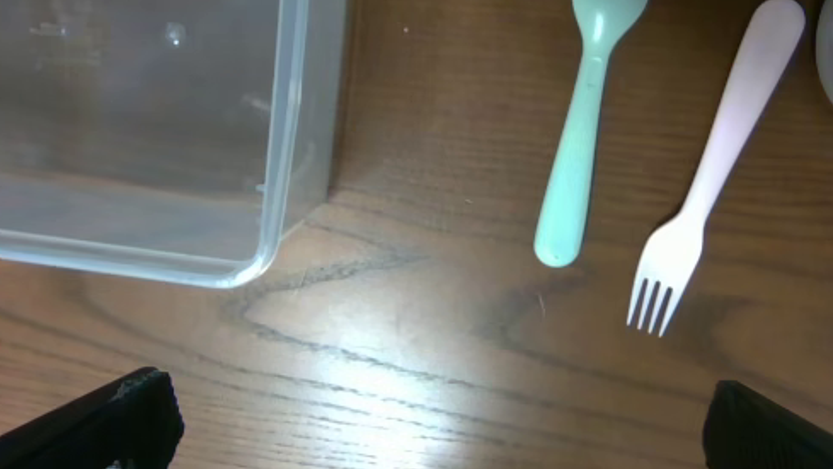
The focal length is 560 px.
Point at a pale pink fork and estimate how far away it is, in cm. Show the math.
Pixel: (670, 254)
Edge pixels: (637, 326), (790, 1)
Span in pixels = √((790 - 637)² + (326 - 1)²) = 359 px
Physical span ≈ 16.0 cm
Depth = focal length × physical span / span in pixels = 560 × 16.0 / 359 = 25.0 cm
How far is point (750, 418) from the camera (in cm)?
8.2
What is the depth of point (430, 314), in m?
0.284
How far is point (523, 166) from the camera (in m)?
0.267
